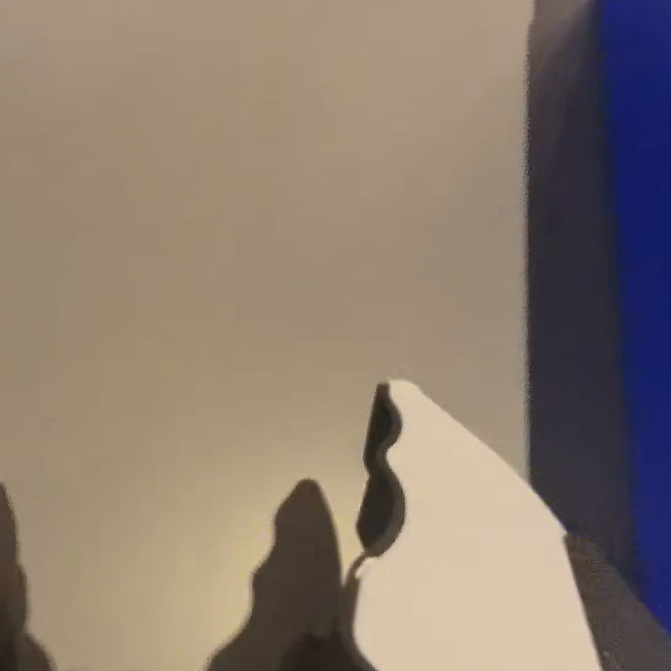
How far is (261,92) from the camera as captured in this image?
0.264 metres

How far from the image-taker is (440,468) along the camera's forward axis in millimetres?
105

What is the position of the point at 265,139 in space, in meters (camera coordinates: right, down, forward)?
(-0.029, -0.070, 0.254)

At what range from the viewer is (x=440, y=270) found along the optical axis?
0.781 feet

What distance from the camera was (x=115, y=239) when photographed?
0.742ft

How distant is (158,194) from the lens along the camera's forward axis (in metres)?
0.237

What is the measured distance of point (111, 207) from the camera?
232 mm

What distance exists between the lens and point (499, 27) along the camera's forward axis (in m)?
0.292

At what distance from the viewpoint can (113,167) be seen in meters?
0.240

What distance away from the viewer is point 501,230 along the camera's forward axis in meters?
0.249

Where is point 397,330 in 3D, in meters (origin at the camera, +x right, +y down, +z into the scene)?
(0.017, 0.000, 0.225)

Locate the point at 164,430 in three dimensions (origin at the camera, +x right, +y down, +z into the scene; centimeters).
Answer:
(-5.3, 3.0, 19.7)
